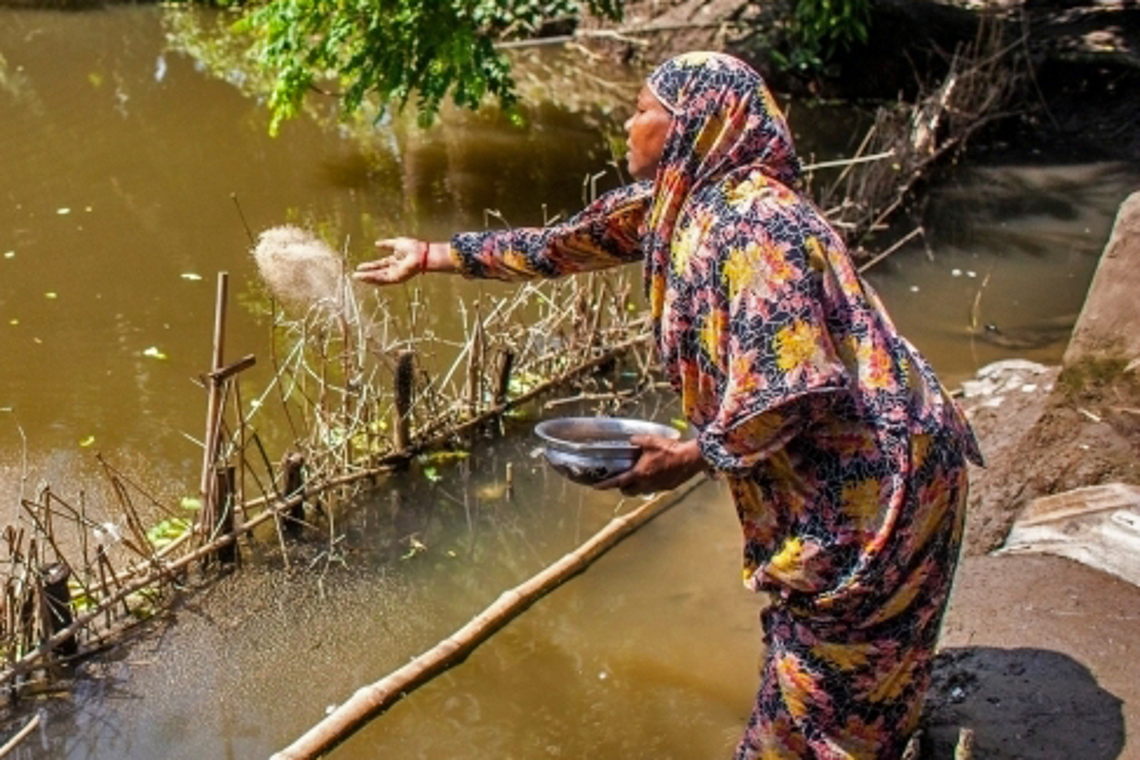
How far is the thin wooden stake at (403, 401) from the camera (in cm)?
501.6
